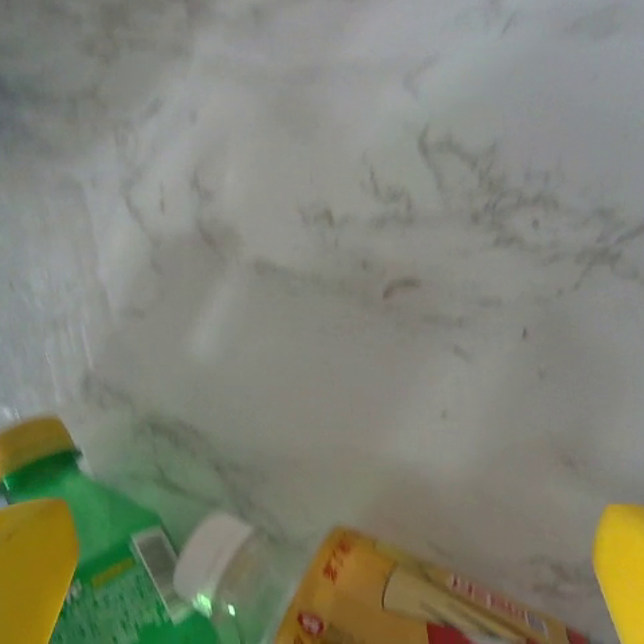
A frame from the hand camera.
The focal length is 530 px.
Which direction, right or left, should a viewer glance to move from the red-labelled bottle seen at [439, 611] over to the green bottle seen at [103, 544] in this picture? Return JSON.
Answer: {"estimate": "left"}
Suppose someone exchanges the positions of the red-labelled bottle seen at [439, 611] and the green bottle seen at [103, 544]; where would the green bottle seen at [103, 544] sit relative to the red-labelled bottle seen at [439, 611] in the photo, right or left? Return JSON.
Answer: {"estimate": "right"}
